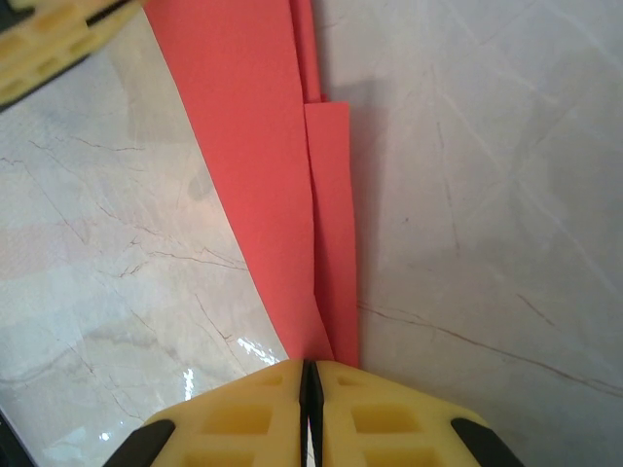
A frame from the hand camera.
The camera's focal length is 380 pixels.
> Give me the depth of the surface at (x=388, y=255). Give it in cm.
around 7.5 centimeters
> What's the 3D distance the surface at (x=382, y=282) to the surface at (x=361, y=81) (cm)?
around 3.9 centimeters
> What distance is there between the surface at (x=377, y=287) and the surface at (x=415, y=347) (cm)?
around 1.4 centimeters
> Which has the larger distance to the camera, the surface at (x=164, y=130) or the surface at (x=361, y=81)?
the surface at (x=164, y=130)
